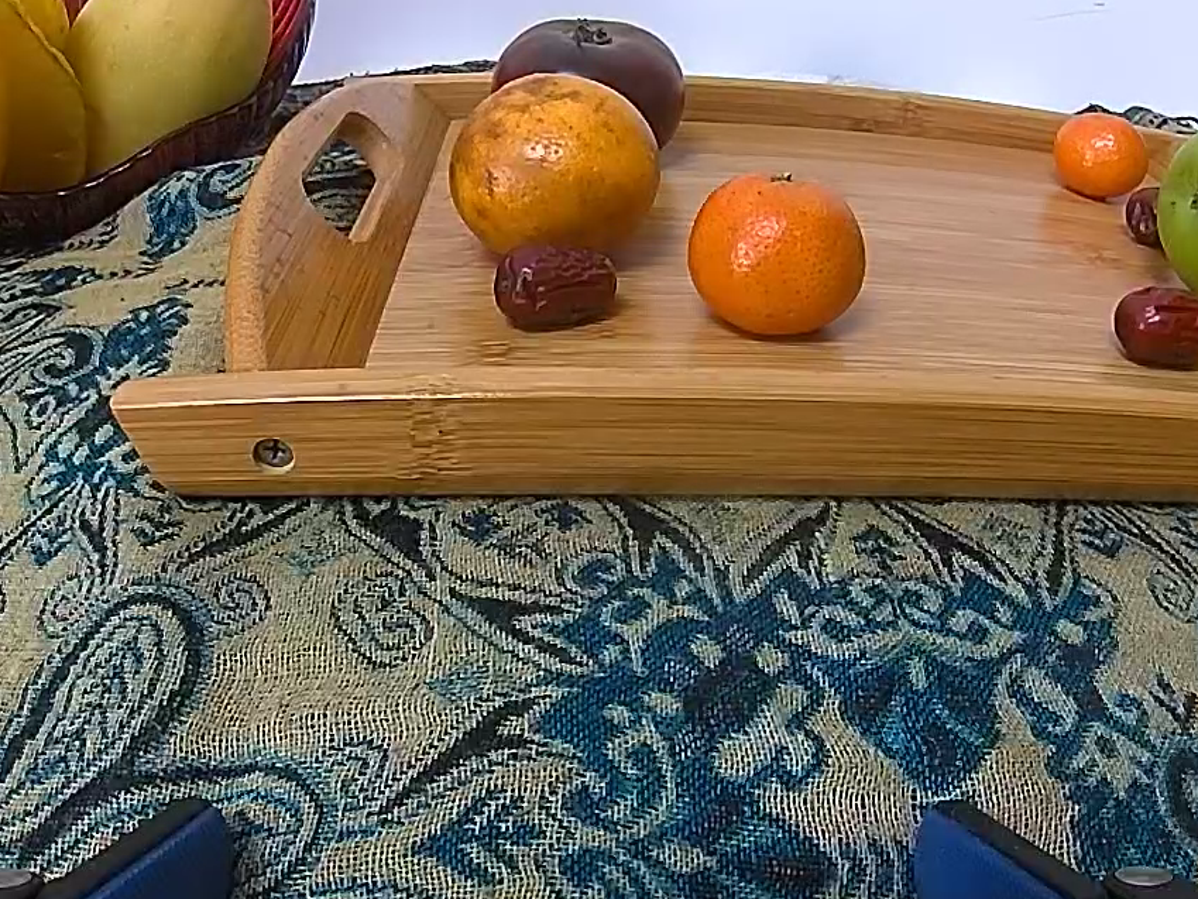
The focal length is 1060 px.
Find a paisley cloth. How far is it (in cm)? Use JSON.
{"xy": [572, 791], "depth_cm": 15.6}
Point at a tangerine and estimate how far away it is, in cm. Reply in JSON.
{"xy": [776, 249], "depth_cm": 22.7}
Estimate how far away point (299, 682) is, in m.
0.17
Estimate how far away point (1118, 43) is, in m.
0.55
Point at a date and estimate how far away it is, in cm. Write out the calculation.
Pixel: (549, 287)
Edges: (494, 287), (615, 287)
Size in the image = 615 - 494 = 121 px
Physical size: about 2.9 cm
Distance from the camera = focal length * physical size / size in the image = 1060 * 2.9 / 121 = 25.4 cm
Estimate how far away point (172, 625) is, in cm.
18.0
